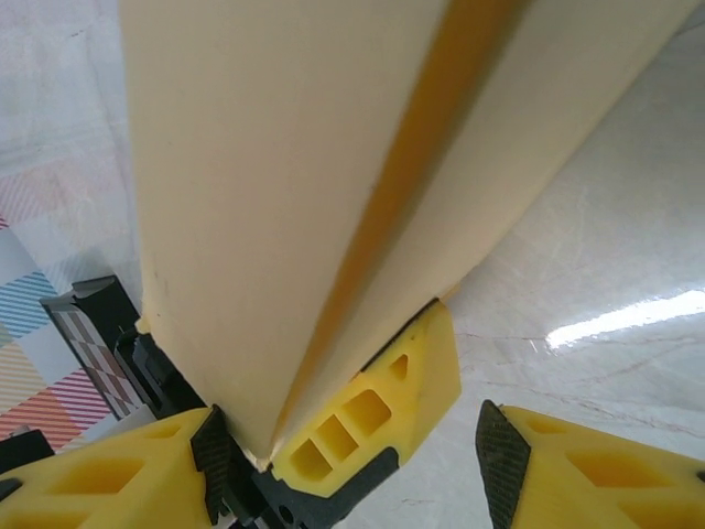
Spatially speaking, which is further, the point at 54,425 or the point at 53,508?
the point at 54,425

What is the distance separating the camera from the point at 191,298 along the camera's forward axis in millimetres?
73

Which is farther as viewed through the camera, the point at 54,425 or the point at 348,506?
the point at 54,425

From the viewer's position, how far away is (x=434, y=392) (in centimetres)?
11.3

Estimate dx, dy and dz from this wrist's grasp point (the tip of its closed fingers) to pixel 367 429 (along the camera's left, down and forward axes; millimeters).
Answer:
(-4, 7, 18)

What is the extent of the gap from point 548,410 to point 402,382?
0.092 m

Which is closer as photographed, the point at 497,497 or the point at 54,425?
the point at 497,497

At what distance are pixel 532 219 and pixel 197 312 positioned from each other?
0.353ft

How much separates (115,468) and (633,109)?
0.137 meters

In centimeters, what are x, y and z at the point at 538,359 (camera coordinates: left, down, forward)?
(-7.1, 3.5, 16.0)

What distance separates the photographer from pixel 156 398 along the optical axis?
151 mm

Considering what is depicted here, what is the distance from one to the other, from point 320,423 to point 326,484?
0.016 m

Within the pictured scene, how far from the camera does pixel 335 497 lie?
11.5 cm

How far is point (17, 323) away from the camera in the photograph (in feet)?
2.182

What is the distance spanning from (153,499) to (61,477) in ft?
0.051

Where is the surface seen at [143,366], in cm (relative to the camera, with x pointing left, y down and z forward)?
(6.9, 3.4, 14.7)

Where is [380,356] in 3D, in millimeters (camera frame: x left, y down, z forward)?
(-8, 22, 108)

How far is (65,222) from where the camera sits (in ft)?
1.492

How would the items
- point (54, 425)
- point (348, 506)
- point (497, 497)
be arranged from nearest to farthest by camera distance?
point (497, 497), point (348, 506), point (54, 425)

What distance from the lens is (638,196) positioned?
0.378ft

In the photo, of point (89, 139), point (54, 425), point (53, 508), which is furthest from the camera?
point (54, 425)

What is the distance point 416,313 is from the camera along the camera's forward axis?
0.356 ft

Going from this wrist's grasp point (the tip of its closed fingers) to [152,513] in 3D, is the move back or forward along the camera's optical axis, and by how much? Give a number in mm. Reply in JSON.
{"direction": "back", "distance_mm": 32}

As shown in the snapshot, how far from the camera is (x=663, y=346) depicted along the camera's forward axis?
5.07 inches

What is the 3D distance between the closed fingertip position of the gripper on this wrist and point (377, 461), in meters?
0.023

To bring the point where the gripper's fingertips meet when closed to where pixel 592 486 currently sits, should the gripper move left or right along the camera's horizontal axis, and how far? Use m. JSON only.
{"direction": "right", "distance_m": 0.032}

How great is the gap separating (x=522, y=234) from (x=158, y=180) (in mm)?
117
